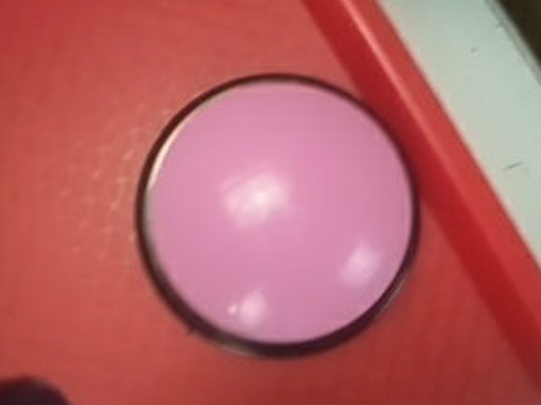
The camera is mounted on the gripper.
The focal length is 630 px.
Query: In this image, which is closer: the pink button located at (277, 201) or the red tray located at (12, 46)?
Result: the pink button
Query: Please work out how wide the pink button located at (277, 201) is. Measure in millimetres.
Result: 75 mm
